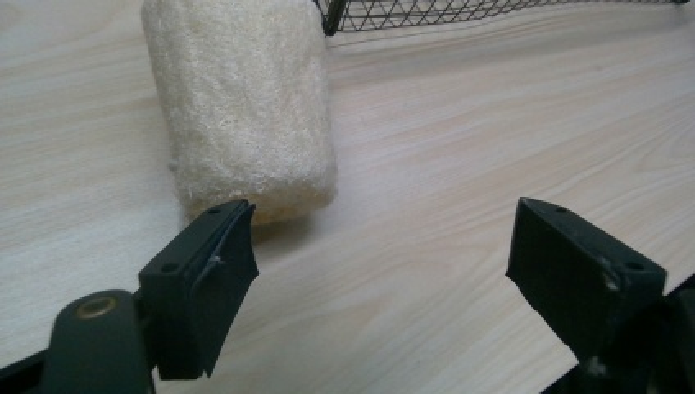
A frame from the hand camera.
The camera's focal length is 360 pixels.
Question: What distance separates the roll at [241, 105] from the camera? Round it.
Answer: 11 centimeters

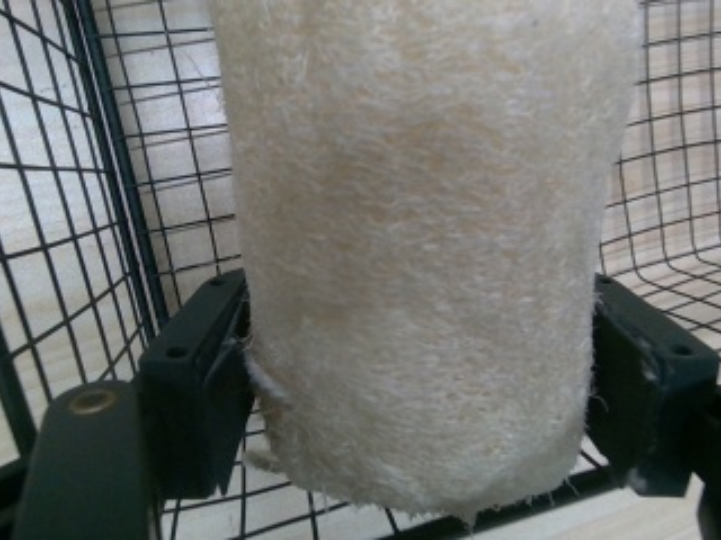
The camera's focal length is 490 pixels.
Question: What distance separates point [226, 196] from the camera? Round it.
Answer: 15 centimeters

